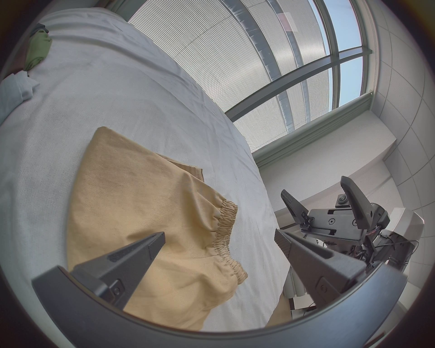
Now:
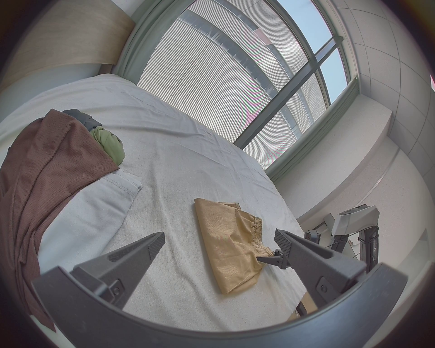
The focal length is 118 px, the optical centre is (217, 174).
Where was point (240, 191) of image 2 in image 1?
[214, 157]
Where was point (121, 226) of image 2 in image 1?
out of view
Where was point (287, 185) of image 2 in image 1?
[270, 175]
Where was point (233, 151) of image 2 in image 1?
[219, 116]
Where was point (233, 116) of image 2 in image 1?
[231, 80]
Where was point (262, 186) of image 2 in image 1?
[245, 165]
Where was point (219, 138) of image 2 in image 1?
[206, 97]
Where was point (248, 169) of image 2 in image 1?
[234, 141]
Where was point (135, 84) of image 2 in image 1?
[125, 21]
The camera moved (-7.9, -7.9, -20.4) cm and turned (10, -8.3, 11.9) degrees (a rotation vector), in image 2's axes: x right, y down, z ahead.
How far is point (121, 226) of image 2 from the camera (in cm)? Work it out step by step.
Same point in image 1: out of view, so can't triangulate
Estimated depth ≈ 17.4 cm
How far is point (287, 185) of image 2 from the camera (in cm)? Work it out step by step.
Same point in image 1: (270, 175)
Lens distortion: too large to triangulate
Estimated depth ≈ 189.7 cm
